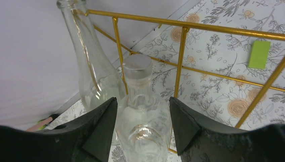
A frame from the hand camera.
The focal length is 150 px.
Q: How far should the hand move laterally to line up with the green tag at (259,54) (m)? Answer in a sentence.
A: Compared with the fingertips, the green tag at (259,54) sits off to the side by 0.22 metres right.
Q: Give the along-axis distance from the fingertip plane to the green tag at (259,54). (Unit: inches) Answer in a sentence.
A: The remaining forward travel before the fingers are even with the green tag at (259,54) is 5 inches.
